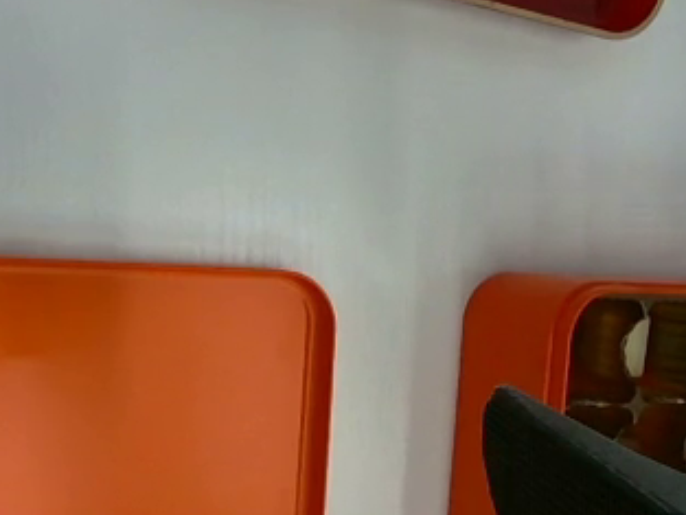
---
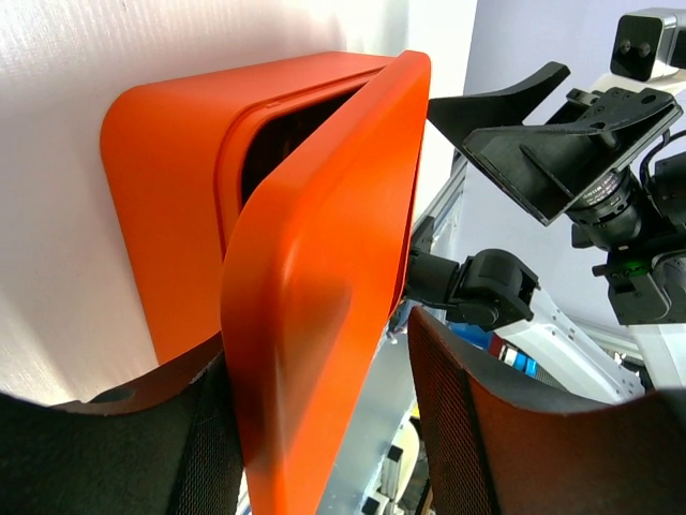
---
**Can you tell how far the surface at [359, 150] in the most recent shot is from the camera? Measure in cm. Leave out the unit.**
11.2

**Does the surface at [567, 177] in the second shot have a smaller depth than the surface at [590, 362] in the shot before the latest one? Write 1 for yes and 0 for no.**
1

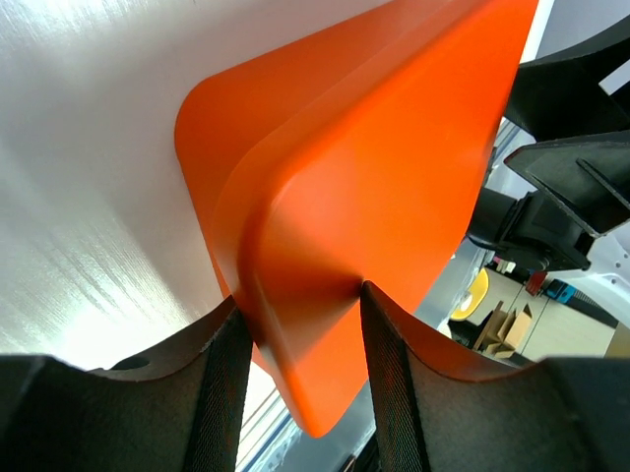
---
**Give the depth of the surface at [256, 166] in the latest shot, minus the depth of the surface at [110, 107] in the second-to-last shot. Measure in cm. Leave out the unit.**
-5.3

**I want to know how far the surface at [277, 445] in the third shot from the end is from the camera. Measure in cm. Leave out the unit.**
33.2

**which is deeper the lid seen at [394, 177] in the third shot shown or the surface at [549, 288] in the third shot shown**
surface at [549, 288] in the third shot shown

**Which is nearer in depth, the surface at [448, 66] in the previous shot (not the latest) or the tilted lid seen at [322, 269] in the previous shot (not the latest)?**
tilted lid seen at [322, 269] in the previous shot (not the latest)

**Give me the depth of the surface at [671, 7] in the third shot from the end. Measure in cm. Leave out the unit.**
42.3

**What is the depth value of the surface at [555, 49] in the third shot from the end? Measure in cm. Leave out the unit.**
39.1

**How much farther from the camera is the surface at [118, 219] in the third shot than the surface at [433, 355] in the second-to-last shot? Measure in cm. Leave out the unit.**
3.4

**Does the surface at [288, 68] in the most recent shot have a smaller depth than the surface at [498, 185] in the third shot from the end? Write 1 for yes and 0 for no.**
1

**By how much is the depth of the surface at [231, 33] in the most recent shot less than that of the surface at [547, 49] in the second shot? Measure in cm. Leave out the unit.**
46.5

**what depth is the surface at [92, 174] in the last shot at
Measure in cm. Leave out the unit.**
12.0

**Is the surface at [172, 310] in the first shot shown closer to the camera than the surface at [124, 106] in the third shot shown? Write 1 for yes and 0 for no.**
0

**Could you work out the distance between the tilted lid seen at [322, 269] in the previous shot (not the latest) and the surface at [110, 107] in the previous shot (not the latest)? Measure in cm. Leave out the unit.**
9.9

